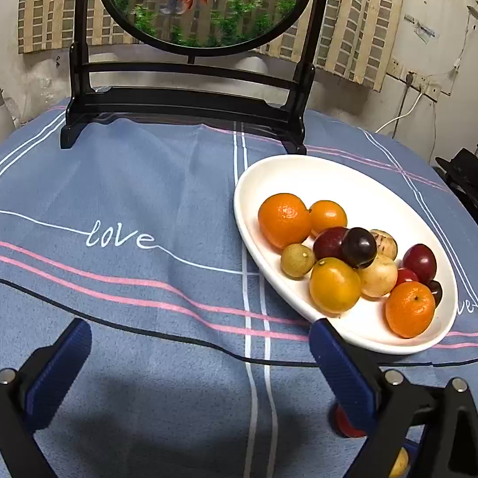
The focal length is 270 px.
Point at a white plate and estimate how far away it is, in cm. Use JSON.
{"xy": [371, 206], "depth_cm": 28.4}
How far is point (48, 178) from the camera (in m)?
0.268
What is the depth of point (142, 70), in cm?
33.2
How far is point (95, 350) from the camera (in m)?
0.152
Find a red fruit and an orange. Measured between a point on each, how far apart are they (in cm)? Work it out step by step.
Red fruit: pixel (420, 260), depth ≈ 19.0 cm
Orange: pixel (283, 216), depth ≈ 19.7 cm
Difference across the image ≈ 14.7 cm
Depth difference = 19.7 - 19.0 = 0.7 cm
Straight-line distance = sqrt(difference across the image^2 + depth difference^2) = sqrt(14.7^2 + 0.7^2) = 14.7 cm
